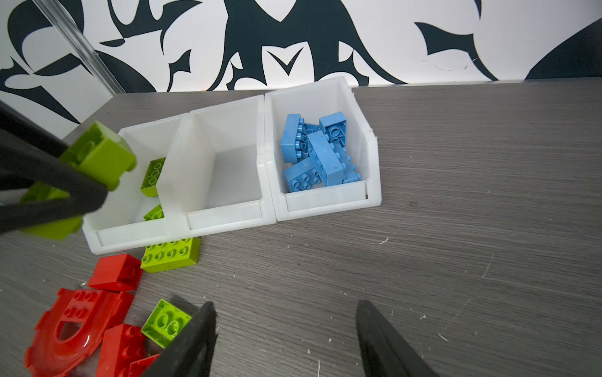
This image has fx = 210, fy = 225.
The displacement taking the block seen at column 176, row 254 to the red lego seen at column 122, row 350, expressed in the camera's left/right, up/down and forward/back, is 2.0 cm left, 6.7 cm down and 5.8 cm back.
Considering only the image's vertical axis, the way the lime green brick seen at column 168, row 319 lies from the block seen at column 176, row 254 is down.
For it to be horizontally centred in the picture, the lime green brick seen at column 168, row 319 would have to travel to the right.
